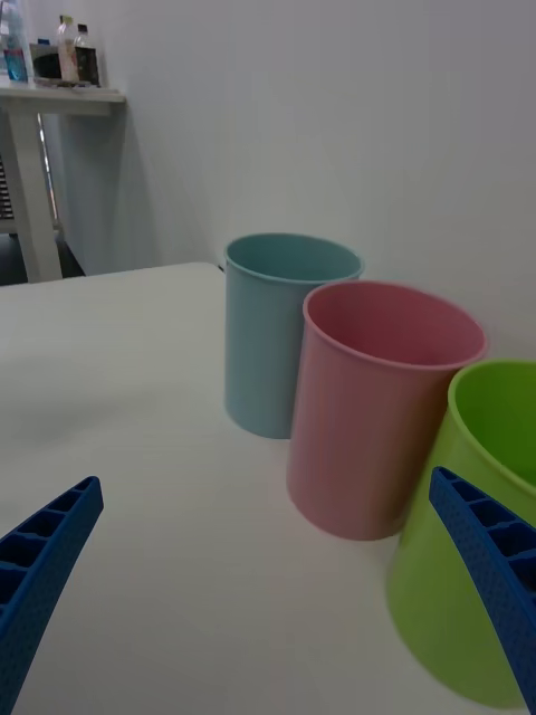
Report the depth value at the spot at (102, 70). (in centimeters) 151.1 cm
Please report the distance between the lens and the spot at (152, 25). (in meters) 1.077 m
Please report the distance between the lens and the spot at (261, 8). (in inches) 27.9 in
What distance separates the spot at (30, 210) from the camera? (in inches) 57.6 in
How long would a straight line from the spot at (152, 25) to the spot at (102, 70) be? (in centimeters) 55.0 cm
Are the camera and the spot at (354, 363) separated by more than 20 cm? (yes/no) yes
